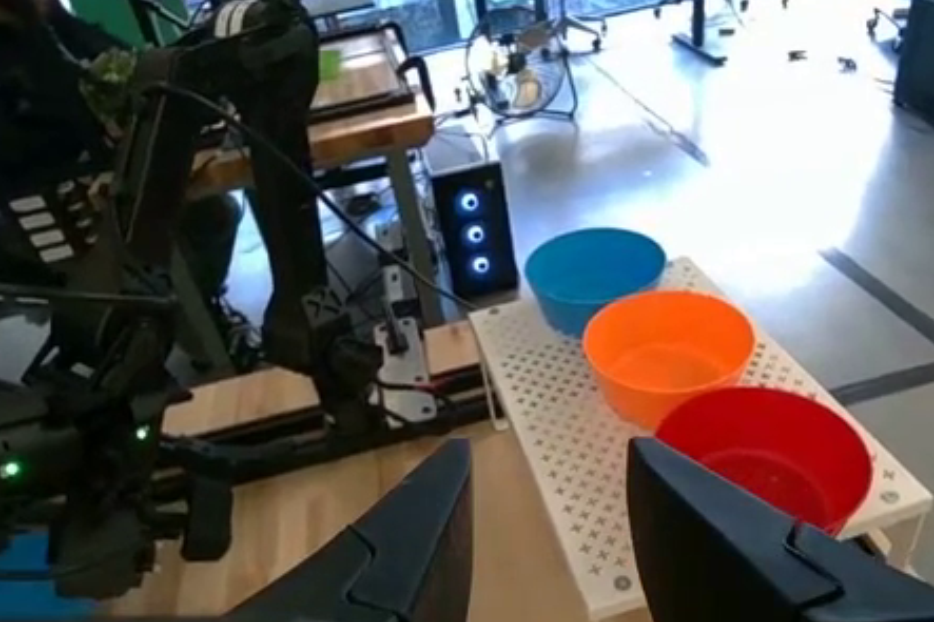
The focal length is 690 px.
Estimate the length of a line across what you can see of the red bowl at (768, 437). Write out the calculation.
Real size ≈ 10.9 cm
Edge pixels: (696, 397), (866, 494)
Size in pixels = √((866 − 696)² + (494 − 397)²) = 196 px
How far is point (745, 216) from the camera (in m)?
2.684
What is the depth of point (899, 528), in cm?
43.7
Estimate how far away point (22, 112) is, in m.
1.461
